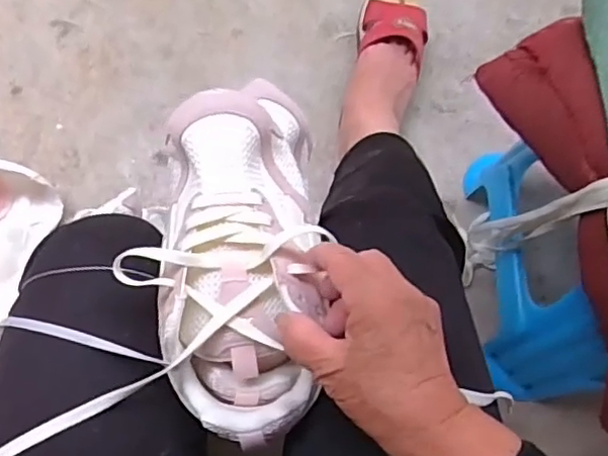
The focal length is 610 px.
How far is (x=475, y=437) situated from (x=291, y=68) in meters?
0.657

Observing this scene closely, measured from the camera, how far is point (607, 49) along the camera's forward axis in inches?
20.16

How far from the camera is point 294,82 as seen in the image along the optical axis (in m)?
0.852

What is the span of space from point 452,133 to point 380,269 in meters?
0.543

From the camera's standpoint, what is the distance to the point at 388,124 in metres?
0.746

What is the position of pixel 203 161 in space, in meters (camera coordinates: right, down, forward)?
(-0.064, -0.042, 0.386)

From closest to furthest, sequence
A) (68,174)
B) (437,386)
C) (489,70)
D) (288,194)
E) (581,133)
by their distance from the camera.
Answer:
(437,386)
(288,194)
(581,133)
(489,70)
(68,174)

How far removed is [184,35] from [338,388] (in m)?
0.667

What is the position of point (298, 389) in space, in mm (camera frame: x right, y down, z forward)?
(-3, 102, 379)

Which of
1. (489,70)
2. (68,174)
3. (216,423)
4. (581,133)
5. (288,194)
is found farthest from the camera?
(68,174)

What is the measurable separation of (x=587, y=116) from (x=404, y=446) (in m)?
0.345

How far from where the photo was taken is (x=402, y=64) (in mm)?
792

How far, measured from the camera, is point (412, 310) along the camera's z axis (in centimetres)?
31.5

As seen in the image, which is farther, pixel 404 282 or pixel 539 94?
pixel 539 94

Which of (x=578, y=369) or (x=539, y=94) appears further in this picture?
(x=578, y=369)

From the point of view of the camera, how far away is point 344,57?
2.752 ft

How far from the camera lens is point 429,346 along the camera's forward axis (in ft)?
1.035

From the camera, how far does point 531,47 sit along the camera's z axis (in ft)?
1.877

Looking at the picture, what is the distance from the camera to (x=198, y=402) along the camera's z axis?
14.70 inches

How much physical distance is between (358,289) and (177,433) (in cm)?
17.4

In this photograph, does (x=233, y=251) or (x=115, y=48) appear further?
(x=115, y=48)

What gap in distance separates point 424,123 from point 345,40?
0.164m

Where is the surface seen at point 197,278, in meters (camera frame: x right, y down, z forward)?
(-0.065, 0.031, 0.370)
